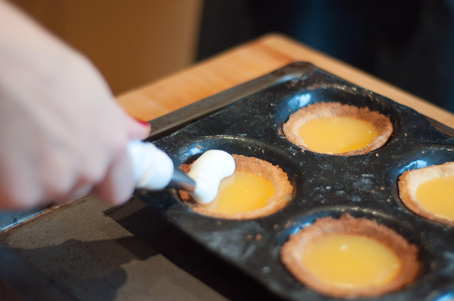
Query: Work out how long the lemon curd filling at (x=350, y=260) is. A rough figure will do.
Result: 0.07 m
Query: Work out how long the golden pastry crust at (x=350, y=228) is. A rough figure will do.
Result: 0.09 m
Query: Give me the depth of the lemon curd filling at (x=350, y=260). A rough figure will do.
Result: 0.45 m
